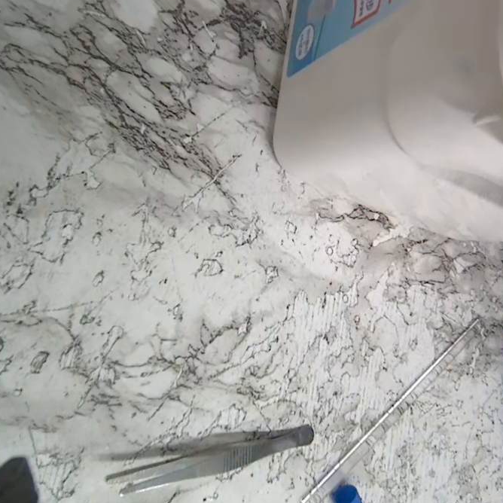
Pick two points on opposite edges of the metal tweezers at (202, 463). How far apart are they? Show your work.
True span ≈ 11.0 cm
Edge pixels: (121, 488), (313, 429)
Span in the image = sqrt((313 - 121)^2 + (488 - 429)^2) = 201 px
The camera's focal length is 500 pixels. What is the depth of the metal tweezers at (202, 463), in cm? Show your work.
Distance = focal length * true span / span in the image = 500 * 11.0 / 201 = 27.4 cm
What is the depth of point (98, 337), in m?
0.23
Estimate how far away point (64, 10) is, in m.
0.24
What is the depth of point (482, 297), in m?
0.41
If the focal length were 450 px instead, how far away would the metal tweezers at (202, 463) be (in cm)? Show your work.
Distance = focal length * true span / span in the image = 450 * 11.0 / 201 = 24.6 cm
